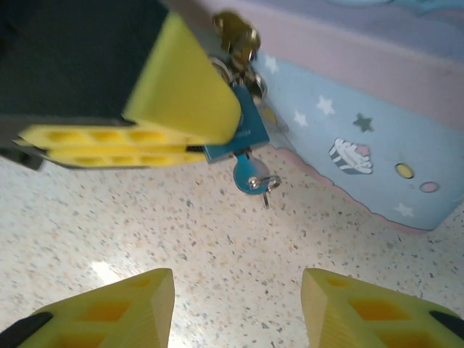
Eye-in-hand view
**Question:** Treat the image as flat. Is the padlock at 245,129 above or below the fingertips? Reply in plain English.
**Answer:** In the image, the padlock at 245,129 is above the fingertips.

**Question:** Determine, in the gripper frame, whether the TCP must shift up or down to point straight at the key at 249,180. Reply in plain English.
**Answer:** In the gripper's own frame, the vertical direction toward the key at 249,180 is up.

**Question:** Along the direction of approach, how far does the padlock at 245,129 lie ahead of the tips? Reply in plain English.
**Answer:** Still 1.3 inches.

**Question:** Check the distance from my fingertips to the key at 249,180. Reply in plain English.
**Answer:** The fingertips are 1.5 inches from the key at 249,180.

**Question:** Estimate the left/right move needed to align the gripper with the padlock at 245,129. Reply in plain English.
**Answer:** It comes to 0.1 inches right.

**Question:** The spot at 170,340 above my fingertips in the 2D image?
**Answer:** No.

